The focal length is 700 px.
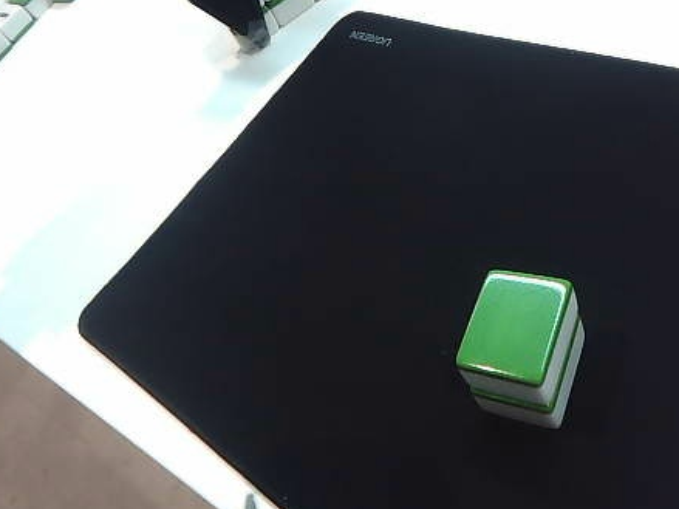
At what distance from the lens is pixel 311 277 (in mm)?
375

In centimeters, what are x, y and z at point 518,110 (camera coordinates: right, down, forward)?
(9.7, -7.8, 38.4)

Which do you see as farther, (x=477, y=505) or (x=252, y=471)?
(x=252, y=471)

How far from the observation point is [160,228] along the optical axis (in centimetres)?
44.9

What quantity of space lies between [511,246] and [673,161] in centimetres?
8.3

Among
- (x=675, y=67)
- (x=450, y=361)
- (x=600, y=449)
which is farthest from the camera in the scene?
(x=675, y=67)

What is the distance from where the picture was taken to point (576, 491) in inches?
10.42

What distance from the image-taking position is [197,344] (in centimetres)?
38.1

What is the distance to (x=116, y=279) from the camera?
1.438 feet

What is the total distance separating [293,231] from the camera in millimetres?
400

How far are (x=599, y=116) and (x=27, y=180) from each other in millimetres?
426

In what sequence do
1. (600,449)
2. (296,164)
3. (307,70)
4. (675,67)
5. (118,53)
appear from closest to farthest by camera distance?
(600,449) → (675,67) → (296,164) → (307,70) → (118,53)

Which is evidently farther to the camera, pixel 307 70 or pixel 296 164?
pixel 307 70

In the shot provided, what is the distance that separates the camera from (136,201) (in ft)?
1.580

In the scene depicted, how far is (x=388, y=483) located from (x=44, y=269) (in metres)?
0.302

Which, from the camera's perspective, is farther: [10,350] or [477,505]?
[10,350]

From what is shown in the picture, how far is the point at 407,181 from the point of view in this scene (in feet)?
1.267

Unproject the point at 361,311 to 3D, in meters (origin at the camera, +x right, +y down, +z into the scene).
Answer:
(0.011, 0.028, 0.349)

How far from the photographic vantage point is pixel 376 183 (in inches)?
15.54

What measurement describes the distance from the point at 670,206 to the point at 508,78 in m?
0.127

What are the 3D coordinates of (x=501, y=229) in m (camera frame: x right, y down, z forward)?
(0.079, -0.012, 0.344)

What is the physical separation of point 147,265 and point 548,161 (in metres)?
0.243

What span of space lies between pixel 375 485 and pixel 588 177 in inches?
6.95
